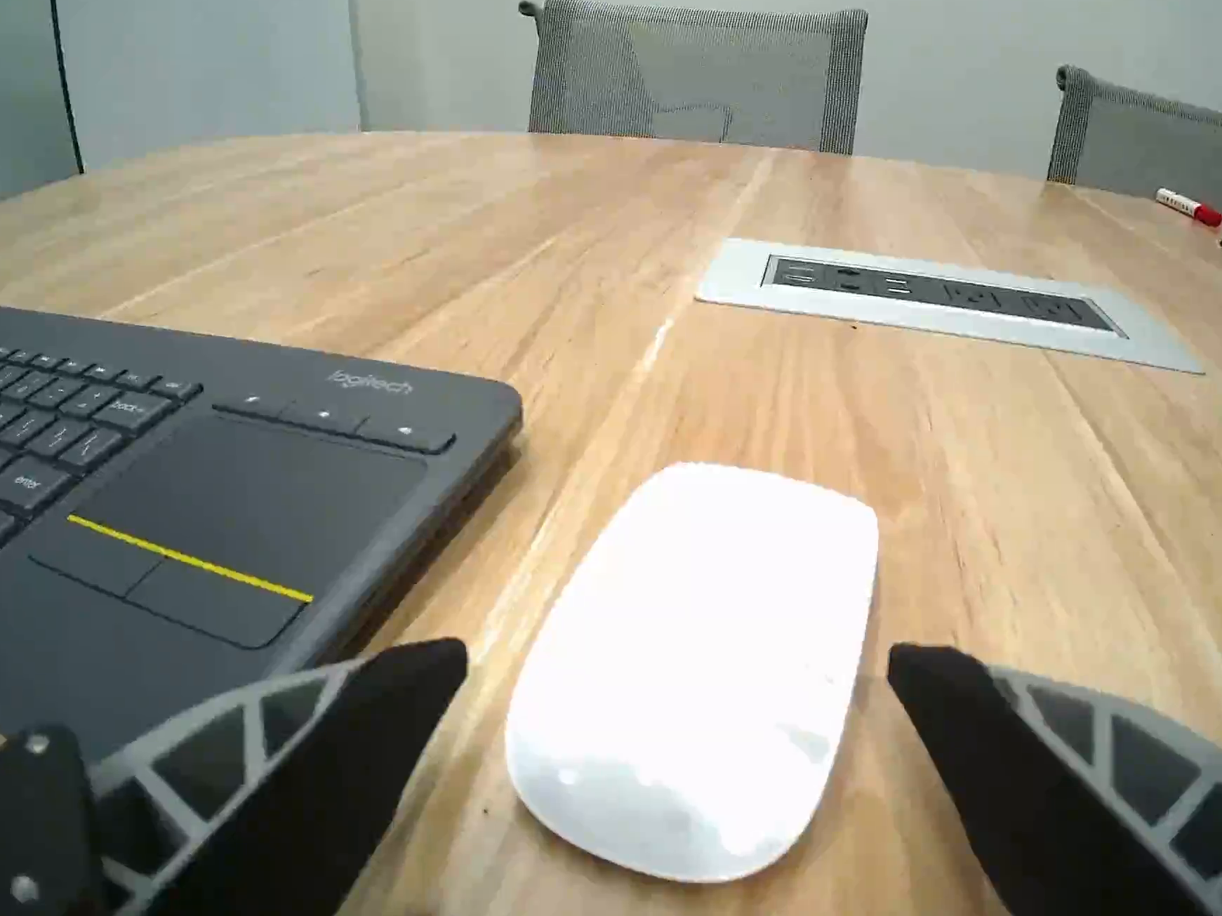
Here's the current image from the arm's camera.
From this photo, how wide is the white mouse? Reply in plain English.

Close to 5.7 cm.

Find the distance between the white mouse and the camera. Reply in plain English.

Roughly 11.9 cm.

